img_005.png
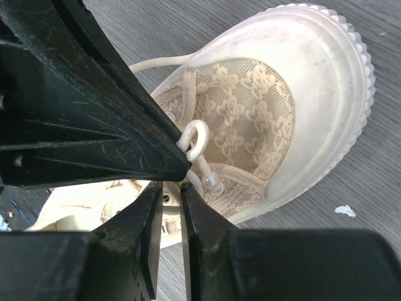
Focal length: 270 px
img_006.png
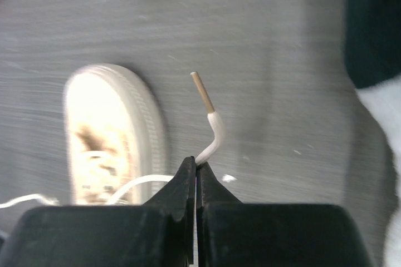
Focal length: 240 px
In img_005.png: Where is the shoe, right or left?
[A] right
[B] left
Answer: [A] right
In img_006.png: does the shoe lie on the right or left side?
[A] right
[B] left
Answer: [B] left
